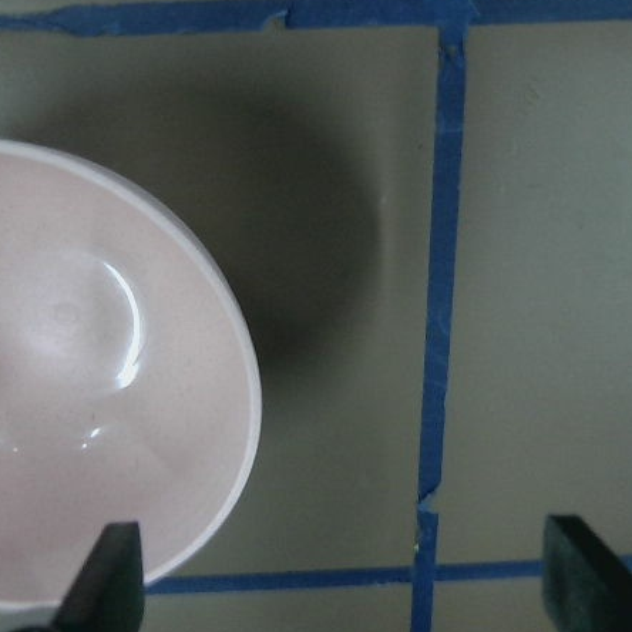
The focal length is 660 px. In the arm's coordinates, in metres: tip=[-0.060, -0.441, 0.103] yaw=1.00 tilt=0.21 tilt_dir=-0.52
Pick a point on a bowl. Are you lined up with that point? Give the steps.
Bowl: pixel (44, 365)
Spot straight below the gripper: (316, 364)
Gap right in the picture ≈ -0.106 m
Gap up in the picture ≈ 0.003 m
Picture right, in the arm's axes = (cos(yaw), sin(yaw)) = (cos(1.00), sin(1.00)) = (0.540, 0.841)
Picture up, in the arm's axes = (-sin(yaw), cos(yaw)) = (-0.841, 0.540)
Move = gap right × picture right + gap up × picture up = -0.106 × (0.540, 0.841) + 0.003 × (-0.841, 0.540) = (-0.060, -0.088) m
New position = tip + move = (-0.060, -0.441) + (-0.060, -0.088) = (-0.120, -0.529) m
Distance to move = √((-0.060)² + (-0.088)²) = 0.107 m
Lined up (within 0.02 m)? 0.107 ≥ 0.02, so no
